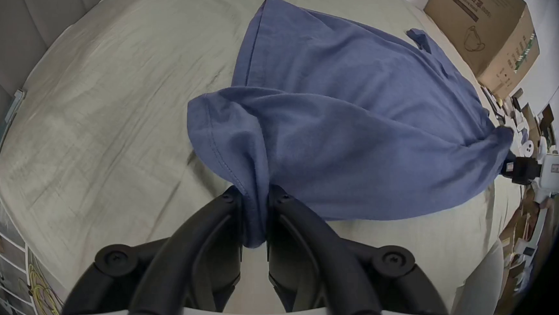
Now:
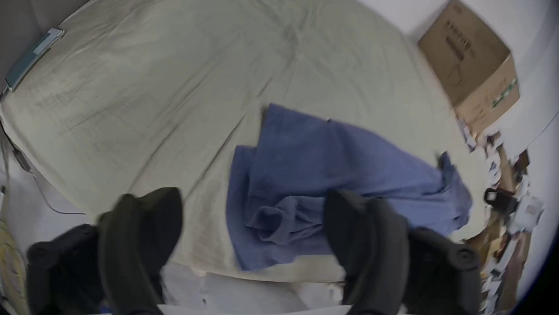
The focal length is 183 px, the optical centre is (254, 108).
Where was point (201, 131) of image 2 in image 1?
[127, 212]
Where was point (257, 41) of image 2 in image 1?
[206, 57]
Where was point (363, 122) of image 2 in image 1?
hidden
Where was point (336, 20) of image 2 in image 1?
[323, 1]
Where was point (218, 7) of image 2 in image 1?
[163, 23]
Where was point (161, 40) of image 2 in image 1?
[94, 88]
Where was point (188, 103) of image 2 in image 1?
[112, 173]
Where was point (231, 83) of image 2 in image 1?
[162, 134]
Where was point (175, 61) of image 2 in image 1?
[103, 115]
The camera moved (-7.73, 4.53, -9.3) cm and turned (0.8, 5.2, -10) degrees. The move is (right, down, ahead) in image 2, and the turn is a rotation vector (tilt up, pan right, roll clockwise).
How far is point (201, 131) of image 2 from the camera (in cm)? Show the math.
Match in image 1: (127, 212)
Lens distortion: too large to triangulate
Depth: about 19.9 cm
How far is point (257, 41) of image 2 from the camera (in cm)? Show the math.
Match in image 1: (206, 57)
Lens distortion: small
Without the rotation = (206, 57) rotated by (-0.8, -5.2, 10) degrees = (198, 49)
Disparity in x = 198 - 257 = -59 px
Pixels from centre = 198 - 254 = -56 px
Depth = (focal length * move right - pixels from centre * move ahead) / disparity = (183 * (-7.73) - (-56) * (-9.3)) / (-59) = (-1414.59 - 520.8) / (-59) = -1935.39 / (-59) = 32.8 cm
